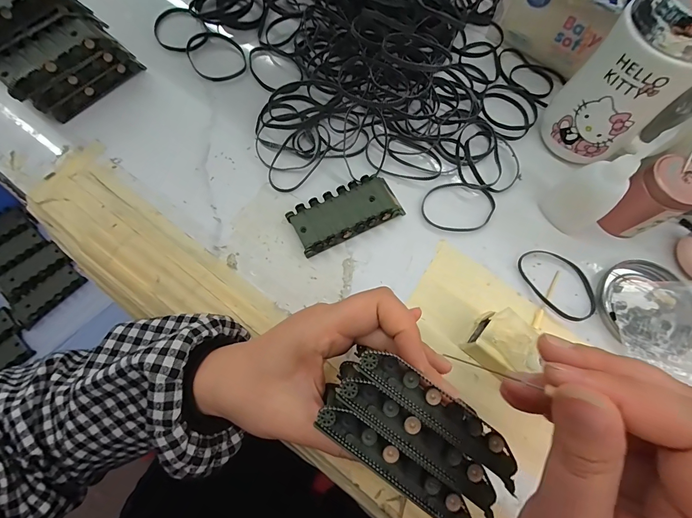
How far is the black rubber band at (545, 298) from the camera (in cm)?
29.1
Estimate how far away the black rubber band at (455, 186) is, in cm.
31.1
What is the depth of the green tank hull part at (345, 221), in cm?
29.9
